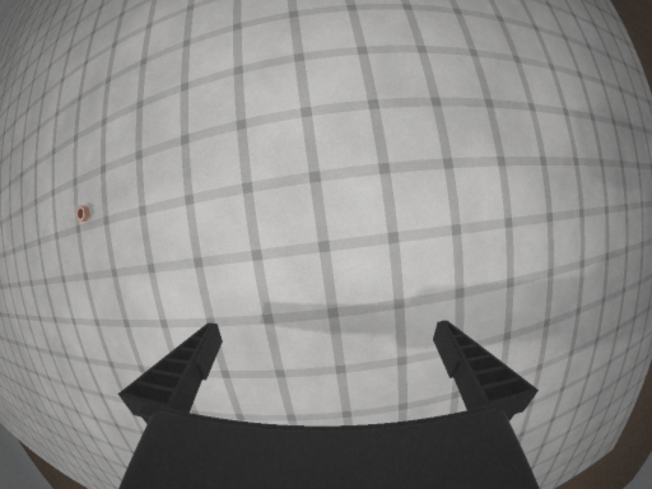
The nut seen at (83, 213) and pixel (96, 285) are 49mm apart.
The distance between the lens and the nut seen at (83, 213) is 130mm.
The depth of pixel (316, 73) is 122mm.
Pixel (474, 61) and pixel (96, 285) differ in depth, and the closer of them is pixel (474, 61).
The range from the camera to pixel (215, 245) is 133mm.
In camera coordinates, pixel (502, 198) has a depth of 125mm.
